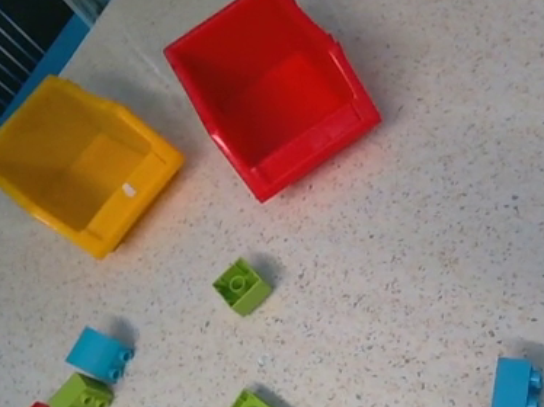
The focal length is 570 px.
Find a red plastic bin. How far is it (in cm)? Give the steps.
Pixel: (325, 127)
Edges: (206, 131), (338, 41)
Size in pixels = sqrt((338 - 206)^2 + (131 - 41)^2) = 160 px
Actual size: about 12.5 cm
Distance from the camera = focal length * actual size / size in pixels = 570 * 12.5 / 160 = 44.5 cm
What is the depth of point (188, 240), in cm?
50.5
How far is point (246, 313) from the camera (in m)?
0.438
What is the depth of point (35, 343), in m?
0.510
